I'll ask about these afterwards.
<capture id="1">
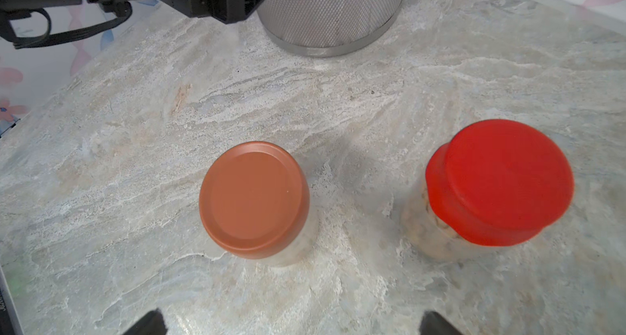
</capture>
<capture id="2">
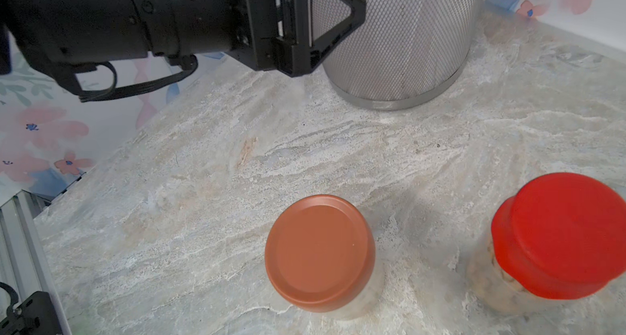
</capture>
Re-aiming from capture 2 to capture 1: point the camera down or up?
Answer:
down
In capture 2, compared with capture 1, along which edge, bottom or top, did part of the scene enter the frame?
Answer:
top
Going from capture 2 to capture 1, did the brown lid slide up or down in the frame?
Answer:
up
